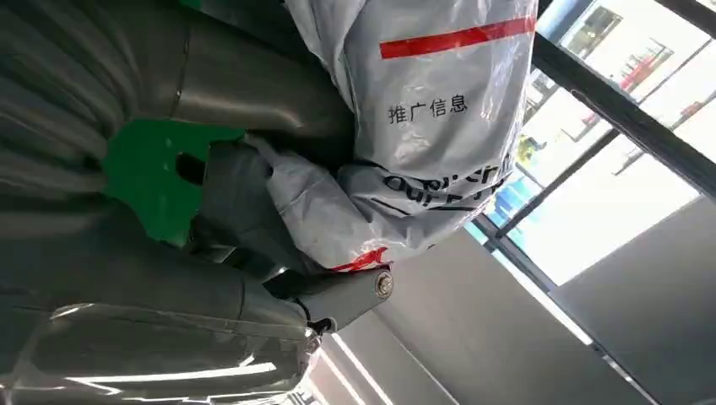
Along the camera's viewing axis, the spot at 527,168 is 2.70 metres out.
